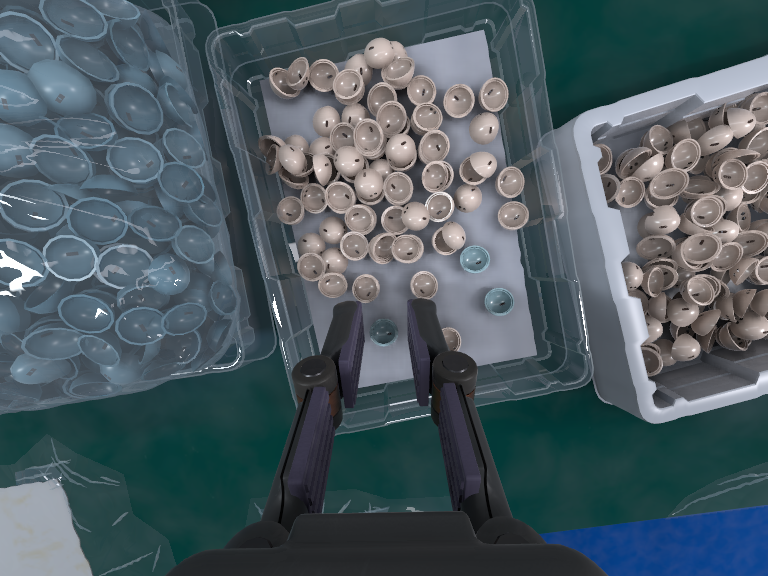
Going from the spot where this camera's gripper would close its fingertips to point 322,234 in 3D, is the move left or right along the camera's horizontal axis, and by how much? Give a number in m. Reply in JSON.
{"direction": "left", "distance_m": 0.034}

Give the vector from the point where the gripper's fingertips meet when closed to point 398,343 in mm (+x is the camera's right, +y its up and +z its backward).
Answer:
(8, -9, -35)

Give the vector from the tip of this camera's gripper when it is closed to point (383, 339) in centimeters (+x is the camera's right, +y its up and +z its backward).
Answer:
(-0.1, -0.6, -3.3)

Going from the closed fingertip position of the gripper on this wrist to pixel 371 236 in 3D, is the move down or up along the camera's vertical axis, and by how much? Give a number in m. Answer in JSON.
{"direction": "up", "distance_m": 0.052}

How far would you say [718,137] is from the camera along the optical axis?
143mm

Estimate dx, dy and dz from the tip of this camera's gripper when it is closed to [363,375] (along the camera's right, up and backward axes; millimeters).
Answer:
(-13, -28, -37)

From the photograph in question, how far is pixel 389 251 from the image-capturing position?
0.528 ft

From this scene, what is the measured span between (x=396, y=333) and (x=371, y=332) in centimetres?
1.4

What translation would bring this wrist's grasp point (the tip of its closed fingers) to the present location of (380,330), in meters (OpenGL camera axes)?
(-0.003, -0.001, -0.033)

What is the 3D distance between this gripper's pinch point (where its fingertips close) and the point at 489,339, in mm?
69

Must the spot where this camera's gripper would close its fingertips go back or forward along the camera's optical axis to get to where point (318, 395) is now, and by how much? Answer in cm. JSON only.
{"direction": "back", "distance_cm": 4.4}

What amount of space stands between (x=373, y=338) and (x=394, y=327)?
0.043ft

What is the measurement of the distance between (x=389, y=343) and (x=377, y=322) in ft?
0.044

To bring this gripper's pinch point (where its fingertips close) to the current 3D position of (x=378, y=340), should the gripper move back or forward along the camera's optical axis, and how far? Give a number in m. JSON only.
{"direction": "forward", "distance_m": 0.032}

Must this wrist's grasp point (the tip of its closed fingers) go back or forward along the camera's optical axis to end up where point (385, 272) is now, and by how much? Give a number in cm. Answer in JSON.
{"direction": "forward", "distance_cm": 3.1}

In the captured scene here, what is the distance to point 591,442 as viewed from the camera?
177mm

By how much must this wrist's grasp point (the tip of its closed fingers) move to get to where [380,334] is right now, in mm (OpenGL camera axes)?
(-3, -3, -34)

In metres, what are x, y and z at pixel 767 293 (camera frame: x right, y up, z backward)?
(0.196, -0.003, -0.150)

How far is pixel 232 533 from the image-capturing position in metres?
0.187

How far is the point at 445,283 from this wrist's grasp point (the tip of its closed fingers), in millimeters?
53
